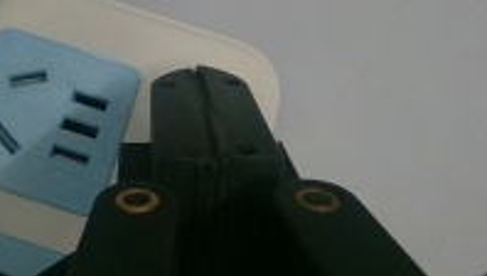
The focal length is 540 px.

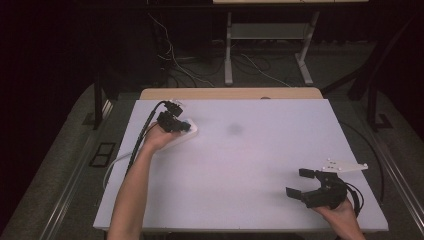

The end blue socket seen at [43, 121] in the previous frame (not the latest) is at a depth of 10.9 cm.
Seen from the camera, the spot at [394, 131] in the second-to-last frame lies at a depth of 16.4 cm.
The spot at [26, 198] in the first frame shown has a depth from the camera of 10.4 cm.
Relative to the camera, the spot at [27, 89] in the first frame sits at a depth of 10.9 cm.
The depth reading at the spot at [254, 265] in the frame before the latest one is 8.4 cm.
